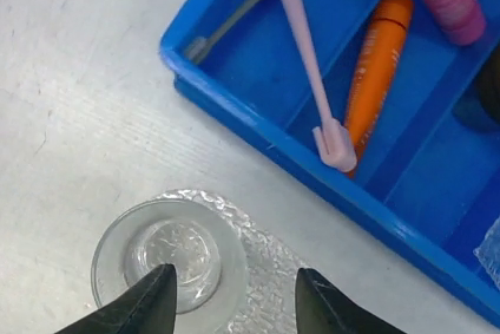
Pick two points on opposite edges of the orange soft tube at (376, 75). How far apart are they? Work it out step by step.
Real span ≈ 2.7 cm
Opposite edges: (356, 69), (391, 80)
Span in pixels = sqrt((391 - 356)^2 + (80 - 69)^2) = 37 px
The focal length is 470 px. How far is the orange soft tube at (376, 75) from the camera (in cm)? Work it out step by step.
Distance from the camera = focal length * real span / span in pixels = 470 * 2.7 / 37 = 34.3 cm
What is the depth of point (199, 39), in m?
0.291
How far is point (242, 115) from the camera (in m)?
0.275
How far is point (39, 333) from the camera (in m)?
0.351
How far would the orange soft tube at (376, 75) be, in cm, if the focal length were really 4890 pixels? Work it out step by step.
Distance from the camera = focal length * real span / span in pixels = 4890 * 2.7 / 37 = 356.8 cm
